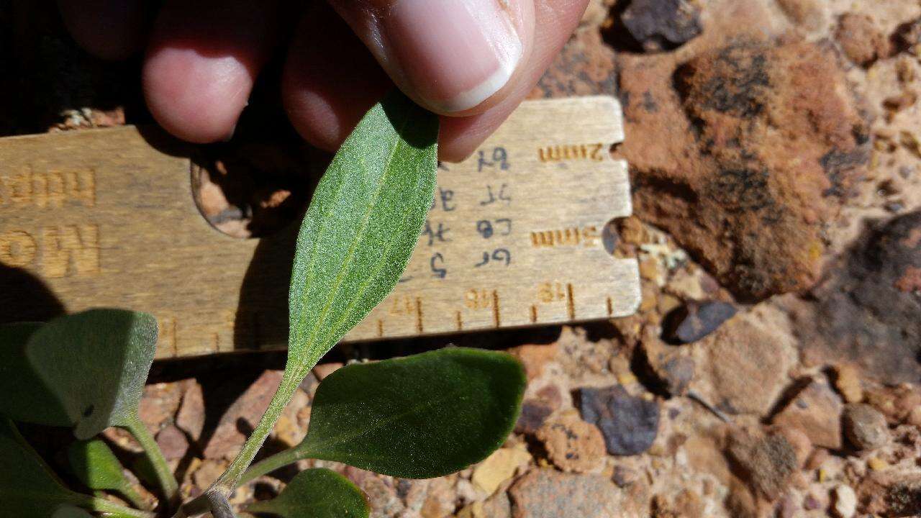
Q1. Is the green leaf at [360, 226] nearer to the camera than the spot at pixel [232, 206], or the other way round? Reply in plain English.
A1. Should be the green leaf at [360, 226].

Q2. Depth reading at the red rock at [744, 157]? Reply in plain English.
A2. Somewhere near 13.1 centimetres.

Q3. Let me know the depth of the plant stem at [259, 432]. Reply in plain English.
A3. It's 10.4 centimetres away.

